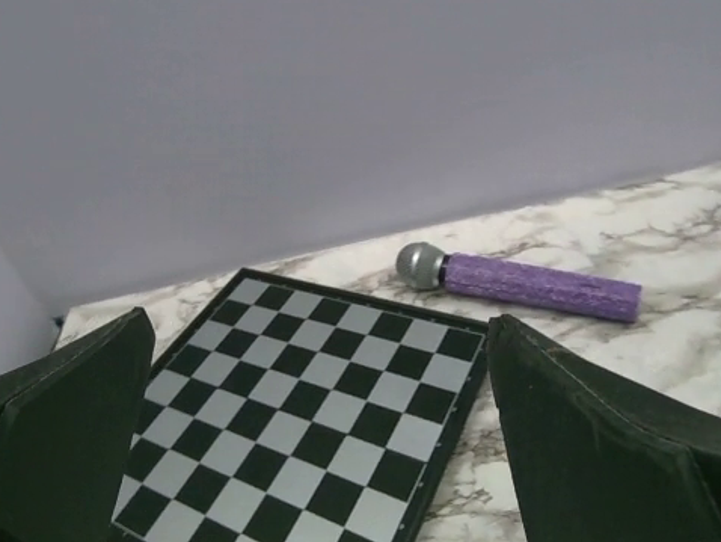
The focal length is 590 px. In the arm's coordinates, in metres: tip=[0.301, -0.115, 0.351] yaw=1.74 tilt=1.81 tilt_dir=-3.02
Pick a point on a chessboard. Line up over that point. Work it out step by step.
Chessboard: pixel (306, 406)
Where the gripper would land: below the image
Offset right in the image: about -0.086 m
Offset up in the image: about 0.233 m
Image right, in the arm's axes = (cos(yaw), sin(yaw)) = (cos(1.74), sin(1.74)) = (-0.168, 0.986)
Image up, in the arm's axes = (-sin(yaw), cos(yaw)) = (-0.986, -0.168)
Move = offset right * image right + offset up * image up = -0.086 * (-0.168, 0.986) + 0.233 * (-0.986, -0.168) = (-0.215, -0.124) m
Goal = tip + move = (0.301, -0.115) + (-0.215, -0.124) = (0.086, -0.239) m
Distance to move = sqrt((-0.215)^2 + (-0.124)^2) = 0.248 m
Lined up before moving (within 0.02 m)? 0.248 >= 0.02, so no
